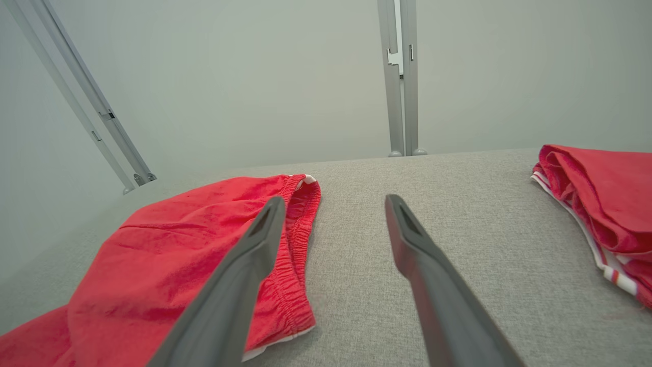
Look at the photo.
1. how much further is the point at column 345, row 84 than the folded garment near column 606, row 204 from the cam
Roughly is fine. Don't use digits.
Forty-six centimetres
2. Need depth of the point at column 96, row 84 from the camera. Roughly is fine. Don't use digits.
Eighty-four centimetres
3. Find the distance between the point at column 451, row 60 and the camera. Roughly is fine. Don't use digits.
Fifty-seven centimetres
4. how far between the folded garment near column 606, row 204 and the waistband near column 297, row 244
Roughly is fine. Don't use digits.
Twenty-seven centimetres
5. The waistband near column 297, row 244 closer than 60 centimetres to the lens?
Yes
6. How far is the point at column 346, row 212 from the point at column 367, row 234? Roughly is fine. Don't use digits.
Five centimetres
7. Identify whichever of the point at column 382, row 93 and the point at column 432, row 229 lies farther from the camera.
The point at column 382, row 93
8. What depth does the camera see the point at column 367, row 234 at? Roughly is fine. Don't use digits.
Twenty-six centimetres
